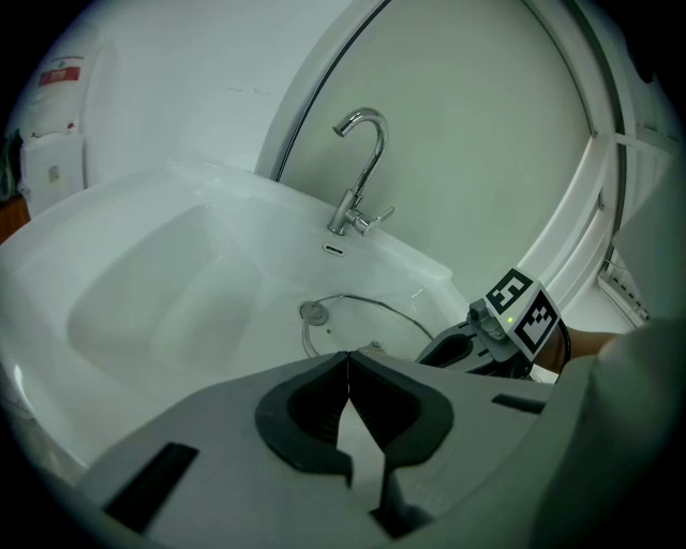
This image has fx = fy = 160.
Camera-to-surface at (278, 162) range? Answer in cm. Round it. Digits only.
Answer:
42
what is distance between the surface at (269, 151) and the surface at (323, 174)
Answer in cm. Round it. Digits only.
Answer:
18
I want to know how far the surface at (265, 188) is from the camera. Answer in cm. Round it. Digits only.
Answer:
34
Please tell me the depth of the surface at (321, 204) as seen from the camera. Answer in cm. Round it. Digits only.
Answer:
40
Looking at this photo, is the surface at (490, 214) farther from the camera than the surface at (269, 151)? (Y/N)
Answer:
Y
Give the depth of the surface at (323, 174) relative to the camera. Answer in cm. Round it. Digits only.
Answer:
48
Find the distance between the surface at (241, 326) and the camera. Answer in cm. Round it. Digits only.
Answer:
24
